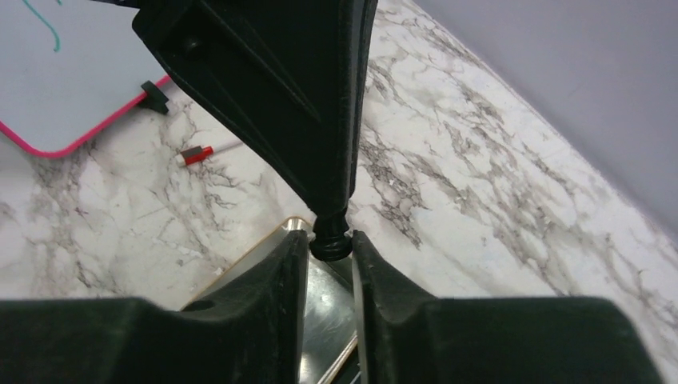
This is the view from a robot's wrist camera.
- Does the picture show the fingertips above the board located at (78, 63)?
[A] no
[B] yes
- A
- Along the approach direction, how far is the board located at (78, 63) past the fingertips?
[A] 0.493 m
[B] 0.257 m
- B
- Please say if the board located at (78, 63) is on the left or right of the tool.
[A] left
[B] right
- A
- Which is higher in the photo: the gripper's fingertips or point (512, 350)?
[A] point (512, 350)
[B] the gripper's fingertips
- B
